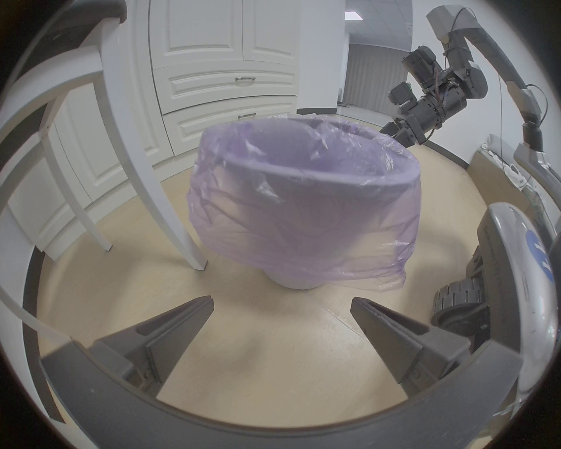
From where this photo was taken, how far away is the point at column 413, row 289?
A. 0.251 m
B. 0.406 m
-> A
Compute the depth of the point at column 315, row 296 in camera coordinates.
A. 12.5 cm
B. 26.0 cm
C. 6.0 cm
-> B
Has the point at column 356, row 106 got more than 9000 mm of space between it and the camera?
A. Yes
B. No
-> B
